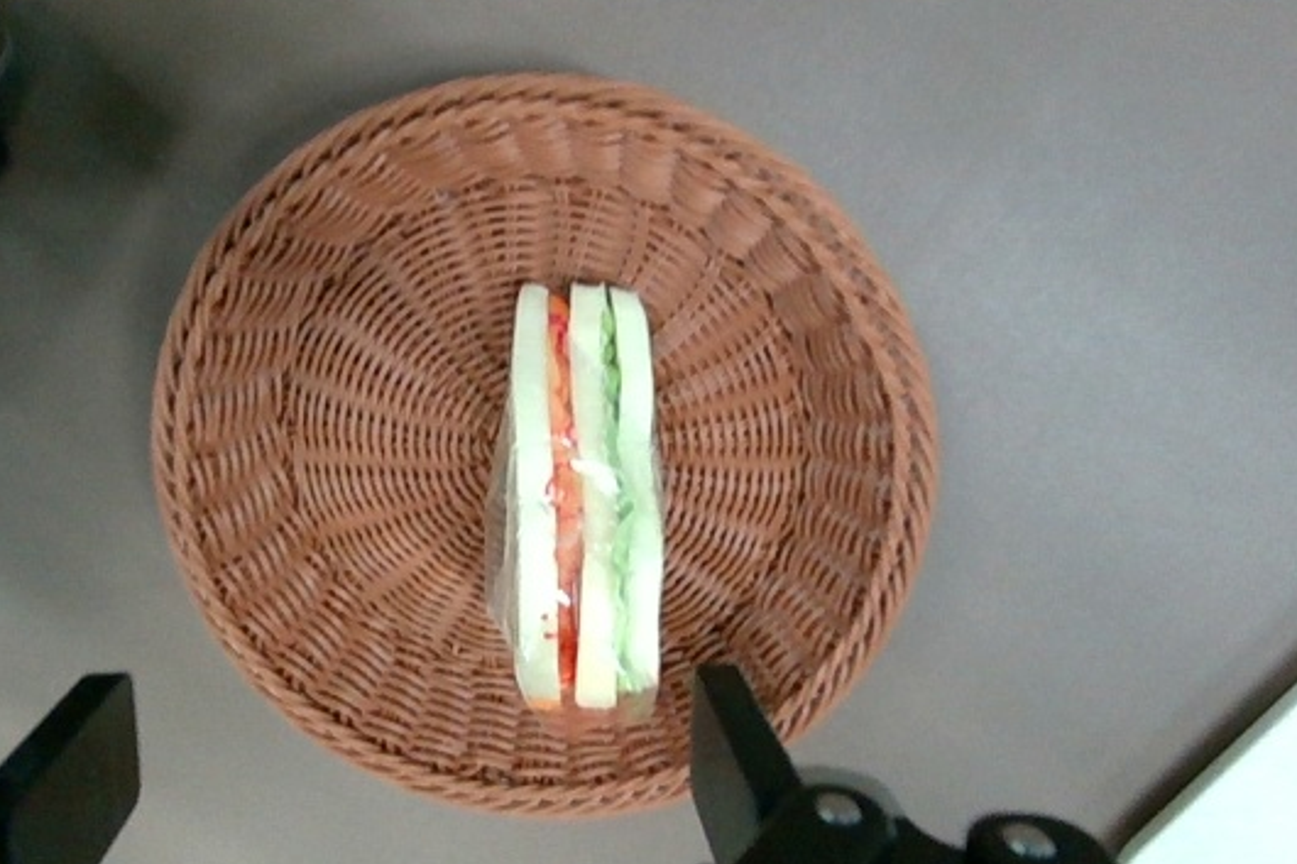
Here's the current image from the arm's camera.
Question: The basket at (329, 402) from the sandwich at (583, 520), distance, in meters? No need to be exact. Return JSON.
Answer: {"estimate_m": 0.14}

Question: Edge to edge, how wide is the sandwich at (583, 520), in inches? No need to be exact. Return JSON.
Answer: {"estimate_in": 2}

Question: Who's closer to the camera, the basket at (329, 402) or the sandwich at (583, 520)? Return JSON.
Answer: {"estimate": "sandwich"}

